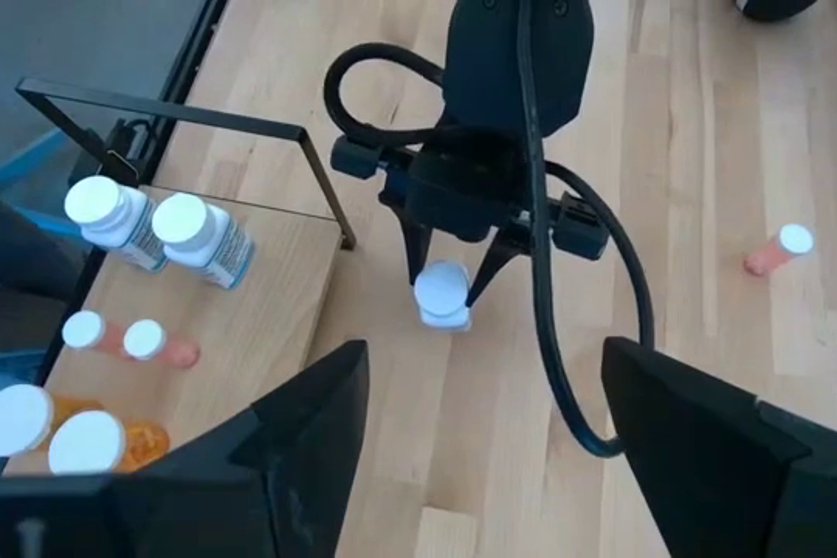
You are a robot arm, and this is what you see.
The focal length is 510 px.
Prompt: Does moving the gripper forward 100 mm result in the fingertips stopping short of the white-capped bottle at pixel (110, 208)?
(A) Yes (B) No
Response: A

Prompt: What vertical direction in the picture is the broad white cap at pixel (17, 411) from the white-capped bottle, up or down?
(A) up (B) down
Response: B

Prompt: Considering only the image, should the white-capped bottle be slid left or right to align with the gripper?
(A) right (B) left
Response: A

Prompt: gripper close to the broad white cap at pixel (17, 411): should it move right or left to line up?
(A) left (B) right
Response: A

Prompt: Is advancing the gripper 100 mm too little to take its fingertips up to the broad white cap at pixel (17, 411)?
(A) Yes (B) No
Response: A

